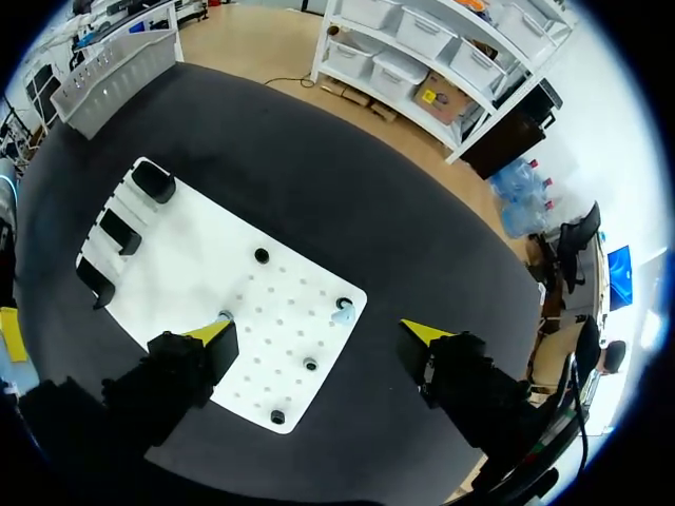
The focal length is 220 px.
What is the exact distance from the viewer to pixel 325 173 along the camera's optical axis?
0.227 metres

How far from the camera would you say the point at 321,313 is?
183 mm

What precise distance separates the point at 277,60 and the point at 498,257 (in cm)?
197.6

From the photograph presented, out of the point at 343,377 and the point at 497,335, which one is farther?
the point at 497,335

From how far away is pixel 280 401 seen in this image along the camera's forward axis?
0.511 ft

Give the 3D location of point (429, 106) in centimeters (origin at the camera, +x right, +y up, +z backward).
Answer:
(71.8, 94.9, -118.1)

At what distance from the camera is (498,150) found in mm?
1111

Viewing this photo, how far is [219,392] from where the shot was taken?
0.147m

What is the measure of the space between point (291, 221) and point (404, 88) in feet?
4.462

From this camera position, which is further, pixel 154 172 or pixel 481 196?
pixel 481 196

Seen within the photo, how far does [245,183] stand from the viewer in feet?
0.676

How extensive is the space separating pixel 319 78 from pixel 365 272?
5.500 ft

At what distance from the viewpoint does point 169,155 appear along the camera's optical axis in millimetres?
197

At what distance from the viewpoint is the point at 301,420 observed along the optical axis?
159 millimetres

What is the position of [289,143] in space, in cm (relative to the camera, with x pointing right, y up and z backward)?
(-3.9, 11.4, -22.8)

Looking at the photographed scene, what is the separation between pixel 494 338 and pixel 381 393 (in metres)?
0.184

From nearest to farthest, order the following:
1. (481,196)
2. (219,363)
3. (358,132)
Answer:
(219,363) → (358,132) → (481,196)

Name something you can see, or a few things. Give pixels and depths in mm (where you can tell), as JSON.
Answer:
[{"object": "pale blue earbud", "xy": [341, 310]}, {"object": "board", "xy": [200, 265], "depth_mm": 172}]
